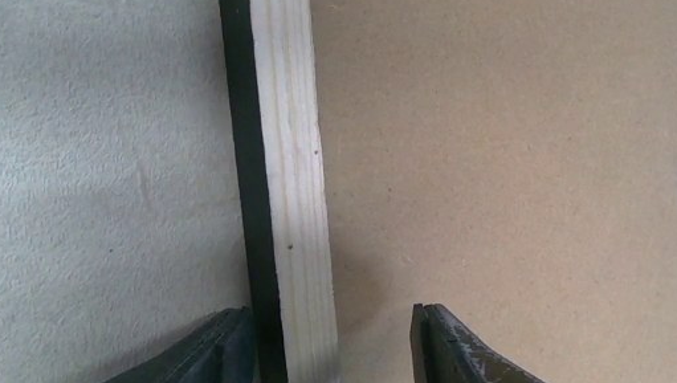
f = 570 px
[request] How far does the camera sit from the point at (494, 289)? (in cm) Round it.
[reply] 19 cm
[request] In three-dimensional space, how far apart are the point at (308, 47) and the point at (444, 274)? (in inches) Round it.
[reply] 3 in
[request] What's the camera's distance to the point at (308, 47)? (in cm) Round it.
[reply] 15 cm
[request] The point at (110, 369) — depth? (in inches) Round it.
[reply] 5 in
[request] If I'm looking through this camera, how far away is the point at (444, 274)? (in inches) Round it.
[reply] 7 in
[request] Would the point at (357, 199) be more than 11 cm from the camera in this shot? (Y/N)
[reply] Y
